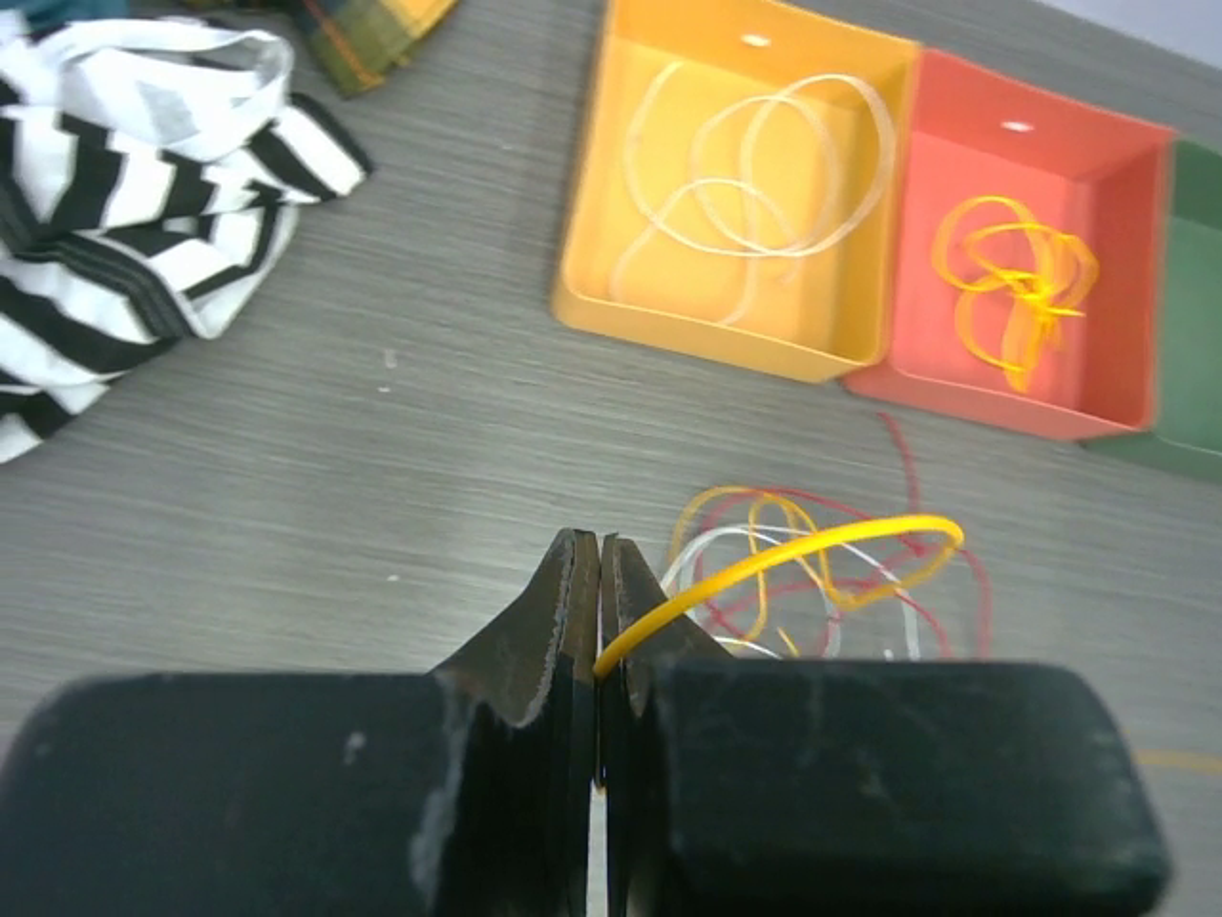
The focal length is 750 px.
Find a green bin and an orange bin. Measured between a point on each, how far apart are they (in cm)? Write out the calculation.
Green bin: at (1190, 409), depth ≈ 53.3 cm
Orange bin: at (1083, 167), depth ≈ 51.1 cm
Gap in the image plane ≈ 18.9 cm
Depth gap = 53.3 - 51.1 = 2.2 cm
Distance = sqrt(gap in the image plane^2 + depth gap^2) = sqrt(18.9^2 + 2.2^2) = 19.0 cm
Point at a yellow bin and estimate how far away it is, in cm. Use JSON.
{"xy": [701, 172], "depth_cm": 46.5}
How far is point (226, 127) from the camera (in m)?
0.37
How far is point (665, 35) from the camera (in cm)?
45.3
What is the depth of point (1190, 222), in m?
0.55
